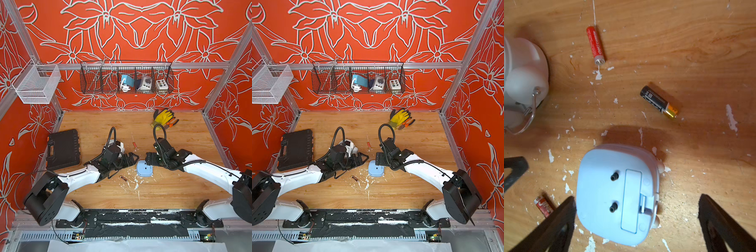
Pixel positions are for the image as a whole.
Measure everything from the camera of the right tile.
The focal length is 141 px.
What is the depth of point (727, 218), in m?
0.07
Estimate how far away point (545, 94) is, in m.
0.20
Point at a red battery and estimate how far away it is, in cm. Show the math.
Position in the image: (595, 45)
Opposite edges: (590, 26), (600, 64)
Span in pixels = sqrt((600 - 590)**2 + (64 - 26)**2) = 39 px
True span ~ 5.0 cm
Distance = focal length * true span / span in pixels = 141 * 5.0 / 39 = 18.1 cm
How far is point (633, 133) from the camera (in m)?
0.18
